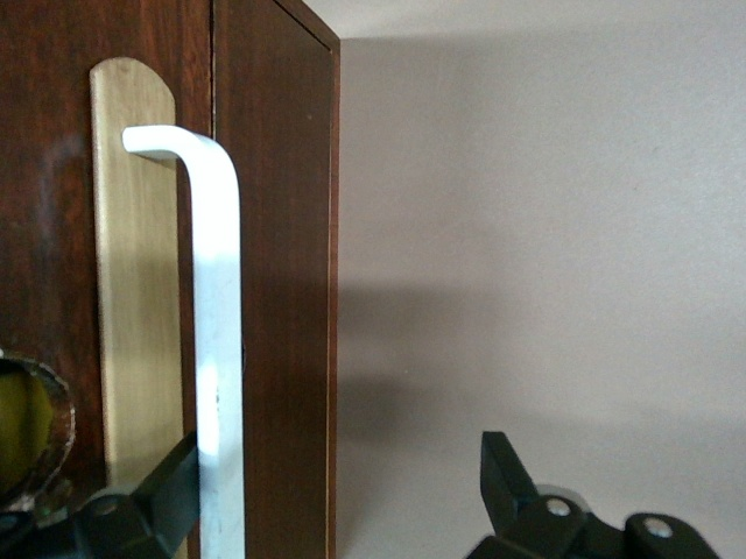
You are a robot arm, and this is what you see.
**Question:** In the wrist camera's image, what's the vertical gap between the white handle seen at (216, 226) and the gripper's pointing direction?
**Answer:** 8.1 cm up

**Question:** need to line the fingers up with the white handle seen at (216, 226), which way, left or right?
**Answer:** Left

**Question:** How far does the camera sit from the white handle seen at (216, 226)?
**Answer:** 12.5 cm

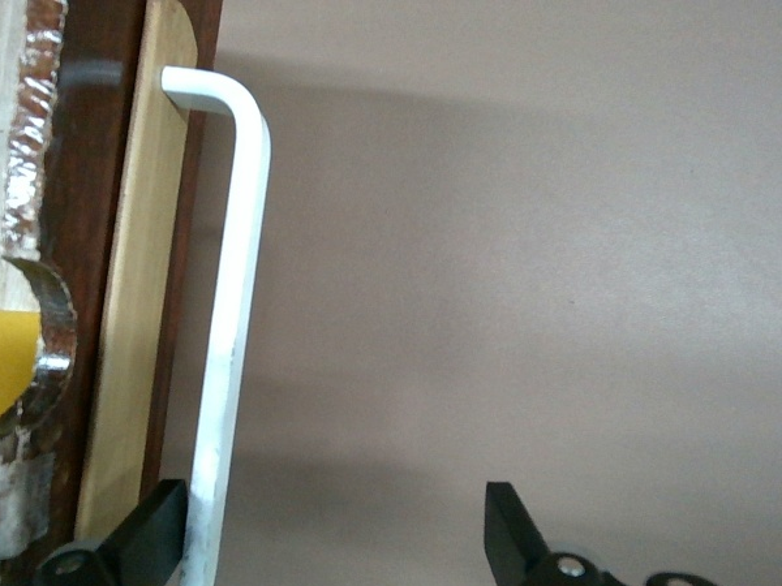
**Question:** In the wrist camera's image, what's the vertical gap between the white handle seen at (198, 90) and the gripper's pointing direction?
**Answer:** 13.1 cm up

**Question:** need to line the fingers up with the white handle seen at (198, 90), which way, left or right?
**Answer:** Left

**Question:** How far does the camera sit from the white handle seen at (198, 90)?
**Answer:** 14.9 cm

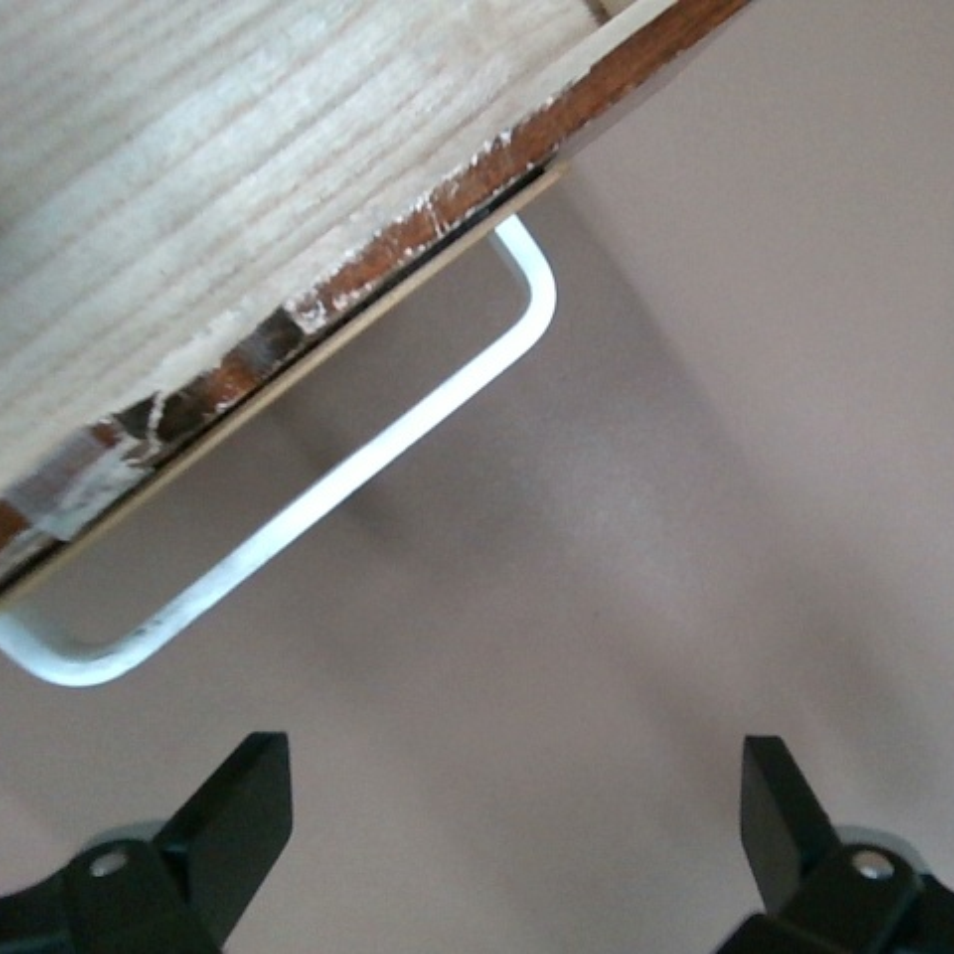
**Question:** In the wrist camera's image, what's the vertical gap between the handle seen at (38, 646) and the gripper's pointing direction?
**Answer:** 1.8 cm up

**Question:** need to line the fingers up with the handle seen at (38, 646), which way, left or right?
**Answer:** Left

**Question:** How far does the camera sit from the handle seen at (38, 646)?
**Answer:** 19.4 cm

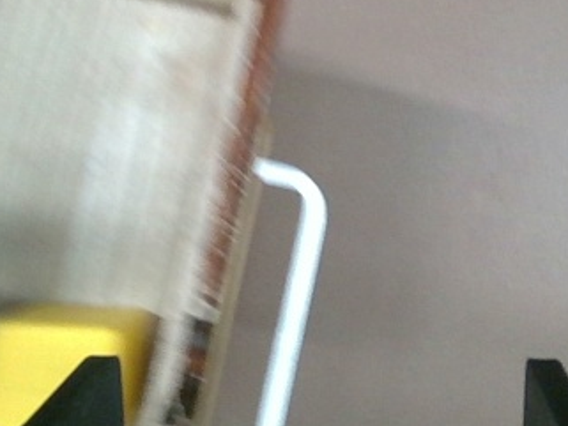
**Question:** need to line the fingers up with the yellow block seen at (29, 349), which way, left or right?
**Answer:** Left

**Question:** How far does the camera sit from the yellow block seen at (29, 349)?
**Answer:** 24.1 cm

